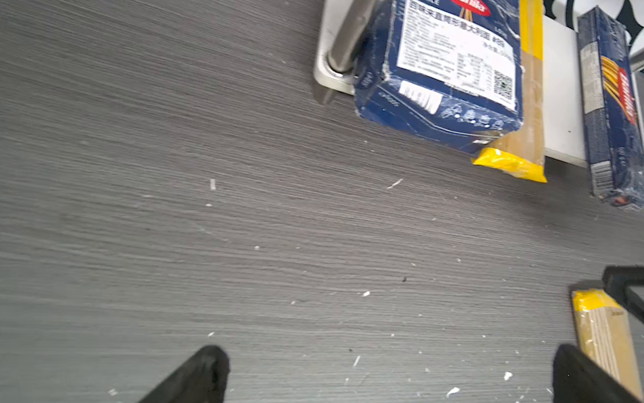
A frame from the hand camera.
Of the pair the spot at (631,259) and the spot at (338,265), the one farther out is the spot at (631,259).
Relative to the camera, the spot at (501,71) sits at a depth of 0.271m.
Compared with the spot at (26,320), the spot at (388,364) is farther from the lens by 0.053m.
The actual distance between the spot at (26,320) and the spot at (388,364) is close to 0.285m.
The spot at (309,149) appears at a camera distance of 0.364m.
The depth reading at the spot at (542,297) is 0.401m.
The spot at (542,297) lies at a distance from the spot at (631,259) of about 0.212m.
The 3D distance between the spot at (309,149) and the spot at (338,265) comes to 0.117m.
